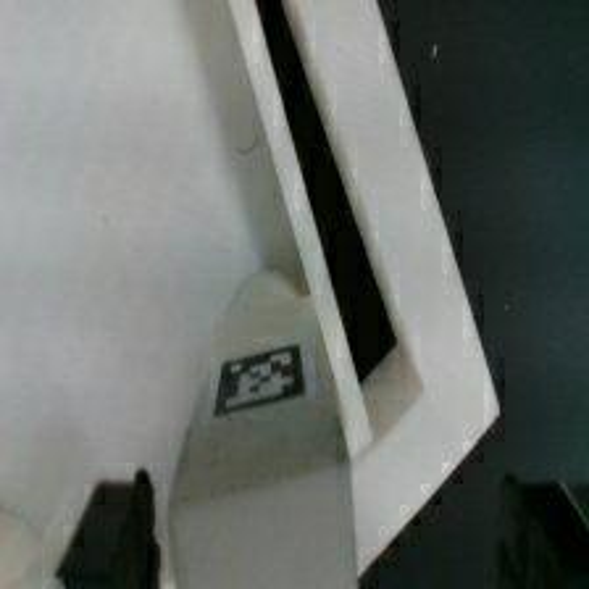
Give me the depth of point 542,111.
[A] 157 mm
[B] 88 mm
A
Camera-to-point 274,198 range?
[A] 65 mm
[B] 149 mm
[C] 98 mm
B
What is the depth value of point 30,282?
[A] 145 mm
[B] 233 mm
A
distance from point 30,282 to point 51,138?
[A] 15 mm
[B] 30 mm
B
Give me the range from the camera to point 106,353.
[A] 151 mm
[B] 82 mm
A
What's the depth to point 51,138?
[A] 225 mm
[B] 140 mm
B
